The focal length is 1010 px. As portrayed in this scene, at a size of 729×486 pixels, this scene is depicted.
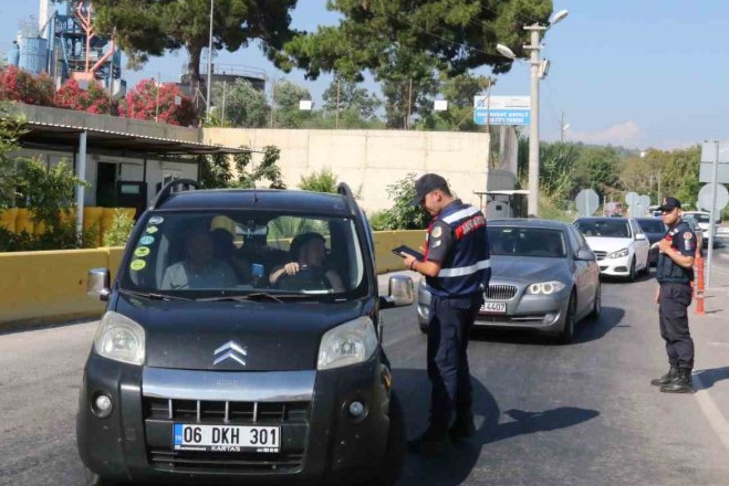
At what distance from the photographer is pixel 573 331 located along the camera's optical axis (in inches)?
536

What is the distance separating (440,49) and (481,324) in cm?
3846

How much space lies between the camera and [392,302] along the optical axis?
632 cm

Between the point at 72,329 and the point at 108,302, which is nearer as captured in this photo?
the point at 108,302

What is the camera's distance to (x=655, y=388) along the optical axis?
973cm

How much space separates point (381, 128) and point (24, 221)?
2322 centimetres

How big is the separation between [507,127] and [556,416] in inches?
1581

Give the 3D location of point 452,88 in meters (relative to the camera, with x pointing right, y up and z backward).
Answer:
(4.43, 7.73, -50.42)

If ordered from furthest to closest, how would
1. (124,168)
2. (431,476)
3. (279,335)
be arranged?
(124,168)
(431,476)
(279,335)

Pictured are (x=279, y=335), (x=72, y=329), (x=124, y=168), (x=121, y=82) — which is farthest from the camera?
(x=121, y=82)

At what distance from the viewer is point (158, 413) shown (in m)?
4.89

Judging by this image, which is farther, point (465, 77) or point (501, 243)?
point (465, 77)

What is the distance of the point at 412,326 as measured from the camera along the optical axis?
14098 mm

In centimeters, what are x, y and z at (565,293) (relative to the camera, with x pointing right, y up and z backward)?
(241, -60, -1218)

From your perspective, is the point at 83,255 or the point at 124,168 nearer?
the point at 83,255

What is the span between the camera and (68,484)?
5.61 meters

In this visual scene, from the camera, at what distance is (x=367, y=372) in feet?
16.8

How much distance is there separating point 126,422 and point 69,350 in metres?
6.22

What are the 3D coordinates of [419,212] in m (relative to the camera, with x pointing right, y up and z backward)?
(1.95, 1.08, -35.66)

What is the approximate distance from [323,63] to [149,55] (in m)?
8.56

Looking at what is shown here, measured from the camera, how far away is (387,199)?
3892 cm

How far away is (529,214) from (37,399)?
2783cm

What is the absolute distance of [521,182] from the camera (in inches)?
2223
